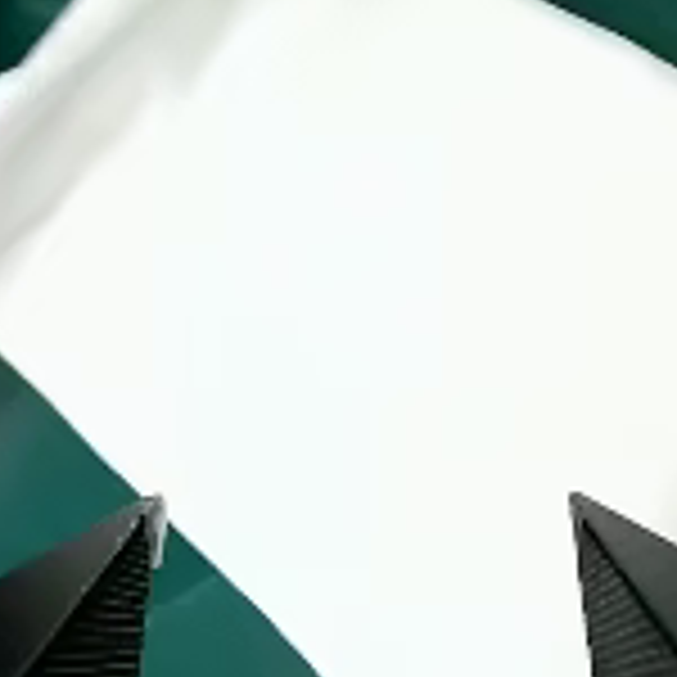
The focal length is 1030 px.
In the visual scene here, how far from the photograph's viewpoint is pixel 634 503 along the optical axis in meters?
0.257

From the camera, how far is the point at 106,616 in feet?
0.463

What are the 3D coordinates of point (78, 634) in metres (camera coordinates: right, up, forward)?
(-0.033, -0.038, 0.131)

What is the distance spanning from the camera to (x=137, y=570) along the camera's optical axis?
0.155m

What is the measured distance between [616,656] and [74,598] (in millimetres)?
80

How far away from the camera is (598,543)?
159 millimetres

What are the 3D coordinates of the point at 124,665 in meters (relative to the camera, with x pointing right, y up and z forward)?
(-0.032, -0.049, 0.152)

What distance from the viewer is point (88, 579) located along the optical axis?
0.436 feet

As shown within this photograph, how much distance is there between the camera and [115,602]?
145 mm

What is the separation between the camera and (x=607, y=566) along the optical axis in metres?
0.153

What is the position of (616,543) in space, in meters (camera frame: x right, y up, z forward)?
(0.040, -0.030, 0.151)

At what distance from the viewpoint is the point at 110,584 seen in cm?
14.1

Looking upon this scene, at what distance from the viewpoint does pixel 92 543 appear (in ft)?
0.472
